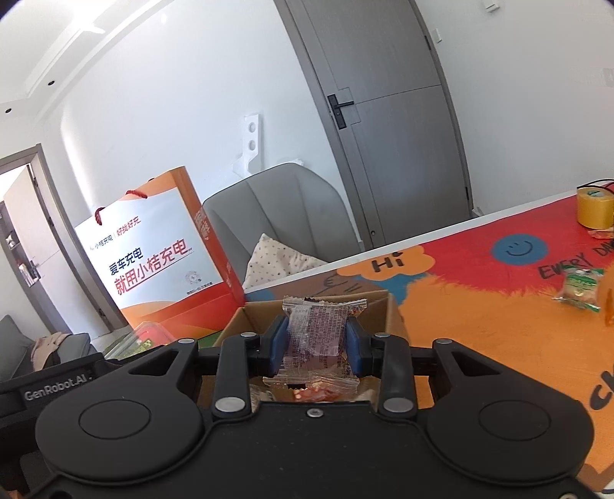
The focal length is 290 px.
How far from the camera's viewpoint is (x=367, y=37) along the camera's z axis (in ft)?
4.645

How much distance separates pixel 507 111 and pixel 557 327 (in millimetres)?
1223

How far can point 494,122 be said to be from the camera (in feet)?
3.723

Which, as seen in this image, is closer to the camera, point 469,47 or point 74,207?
point 469,47

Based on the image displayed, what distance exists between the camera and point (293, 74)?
1559 millimetres

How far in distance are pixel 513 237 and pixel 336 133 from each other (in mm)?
1532

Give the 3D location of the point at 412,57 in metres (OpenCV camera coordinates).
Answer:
(0.624, -1.251, 1.452)

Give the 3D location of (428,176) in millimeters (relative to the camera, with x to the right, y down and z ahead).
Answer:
(772, -520, 1801)

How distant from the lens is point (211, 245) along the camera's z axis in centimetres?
43.4

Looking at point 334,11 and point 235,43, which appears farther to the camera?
point 235,43

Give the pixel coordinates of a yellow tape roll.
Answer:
[595, 207]

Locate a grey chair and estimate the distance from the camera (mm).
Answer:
(284, 215), 938 mm

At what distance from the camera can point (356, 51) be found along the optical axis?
1.468 m

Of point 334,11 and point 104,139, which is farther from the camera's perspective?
point 104,139

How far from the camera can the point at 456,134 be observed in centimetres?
164.2

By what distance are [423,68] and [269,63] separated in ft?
3.259

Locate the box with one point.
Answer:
[384, 307]

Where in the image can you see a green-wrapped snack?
(580,288)

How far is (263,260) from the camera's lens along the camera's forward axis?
2.815ft

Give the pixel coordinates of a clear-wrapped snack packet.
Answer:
(321, 338)

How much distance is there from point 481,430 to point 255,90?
1948 millimetres

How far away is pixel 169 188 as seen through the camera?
360 mm
